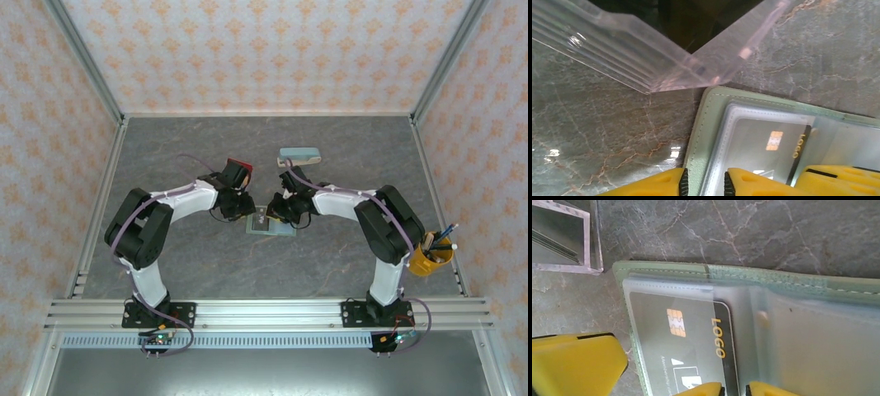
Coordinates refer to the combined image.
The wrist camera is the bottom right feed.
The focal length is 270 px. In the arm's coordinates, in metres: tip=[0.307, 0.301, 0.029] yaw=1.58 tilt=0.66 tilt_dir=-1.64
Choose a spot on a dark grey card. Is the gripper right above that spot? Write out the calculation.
Dark grey card: at (684, 336)
Going straight down, the gripper lands at: (738, 390)
Gap right in the image ≈ -0.025 m
Gap up in the image ≈ 0.013 m
Image right, in the arm's axes = (cos(yaw), sin(yaw)) = (cos(1.58), sin(1.58)) = (-0.009, 1.000)
Image up, in the arm's axes = (-sin(yaw), cos(yaw)) = (-1.000, -0.009)
Move = gap right * image right + gap up * image up = -0.025 * (-0.009, 1.000) + 0.013 * (-1.000, -0.009) = (-0.013, -0.025) m
Target = tip + move = (0.307, 0.301) + (-0.013, -0.025) = (0.294, 0.276) m
Distance to move = sqrt((-0.013)^2 + (-0.025)^2) = 0.028 m
Lined up (within 0.02 m)? 0.028 >= 0.02, so no
